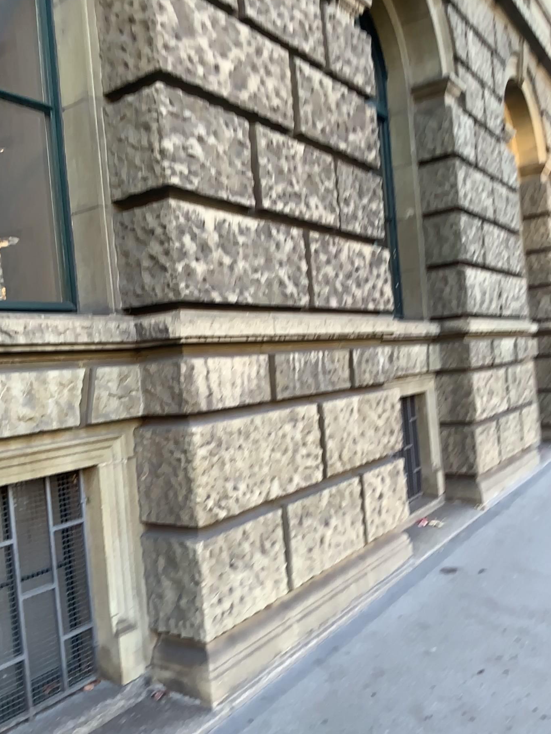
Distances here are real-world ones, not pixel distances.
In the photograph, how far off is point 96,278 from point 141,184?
497 mm

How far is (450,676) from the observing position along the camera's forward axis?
2.97 m

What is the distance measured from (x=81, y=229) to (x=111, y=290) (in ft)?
1.18

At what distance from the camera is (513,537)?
476 centimetres

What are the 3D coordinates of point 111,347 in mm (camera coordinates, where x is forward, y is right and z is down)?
(2806, -716, -85)

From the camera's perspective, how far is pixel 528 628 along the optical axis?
3.39m

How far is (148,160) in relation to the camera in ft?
9.43

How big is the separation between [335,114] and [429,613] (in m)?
3.11

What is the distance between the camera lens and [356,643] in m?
3.34

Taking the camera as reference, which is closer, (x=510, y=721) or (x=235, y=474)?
(x=510, y=721)

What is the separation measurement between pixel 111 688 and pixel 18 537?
883 mm

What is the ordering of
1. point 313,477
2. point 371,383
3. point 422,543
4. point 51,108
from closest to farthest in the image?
point 51,108
point 313,477
point 371,383
point 422,543

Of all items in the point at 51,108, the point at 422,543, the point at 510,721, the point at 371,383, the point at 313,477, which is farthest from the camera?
the point at 422,543

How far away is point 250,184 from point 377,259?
1446 millimetres

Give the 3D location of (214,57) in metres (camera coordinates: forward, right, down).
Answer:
(3.14, -0.30, -1.52)

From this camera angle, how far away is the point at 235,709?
9.20ft

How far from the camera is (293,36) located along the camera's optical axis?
3.73m

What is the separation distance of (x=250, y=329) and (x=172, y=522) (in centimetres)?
101

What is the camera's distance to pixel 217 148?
3.14m

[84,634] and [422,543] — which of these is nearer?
[84,634]

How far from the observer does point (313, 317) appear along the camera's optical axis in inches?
146

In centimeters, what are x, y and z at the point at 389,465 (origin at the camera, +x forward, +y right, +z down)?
(442, 79, 68)

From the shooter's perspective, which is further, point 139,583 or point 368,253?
point 368,253
